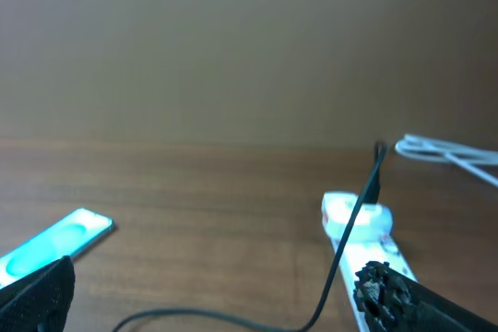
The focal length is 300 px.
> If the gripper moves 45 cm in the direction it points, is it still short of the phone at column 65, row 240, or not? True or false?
False.
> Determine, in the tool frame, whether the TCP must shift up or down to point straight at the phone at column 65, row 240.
Down.
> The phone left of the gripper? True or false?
True.
